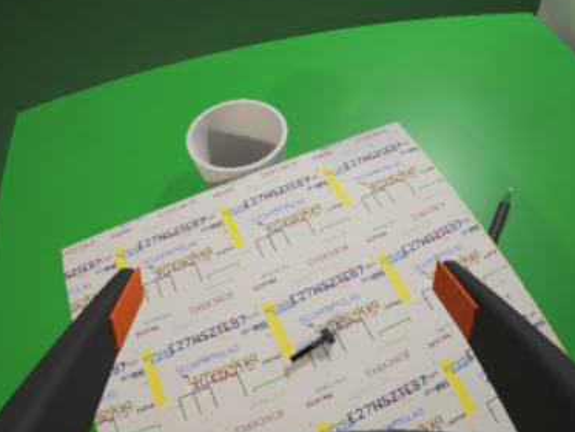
Is the pen at 500,218 less than 10 cm out from the lens?
(1) No
(2) Yes
(1) No
When you look at this picture and think about how far things are from the camera, which would you say is nearer, the box at 276,298 or the cup at 236,141?
(1) the box
(2) the cup
(1) the box
If I drew a straight line from the spot at pixel 245,263 to the pen at 500,218, how long would it be?
(1) 12.3 cm
(2) 6.7 cm
(3) 3.7 cm
(4) 22.5 cm
(4) 22.5 cm
Less than 10 cm between the lens and the bolt at 315,344?
(1) No
(2) Yes
(1) No
What is the distance between the camera and the spot at pixel 466,54?
(1) 48.9 cm
(2) 10.6 cm
(3) 29.4 cm
(4) 17.6 cm
(1) 48.9 cm
Tell me the distance between the camera and the spot at pixel 82,0.
(1) 342.5 cm
(2) 203.4 cm
(2) 203.4 cm
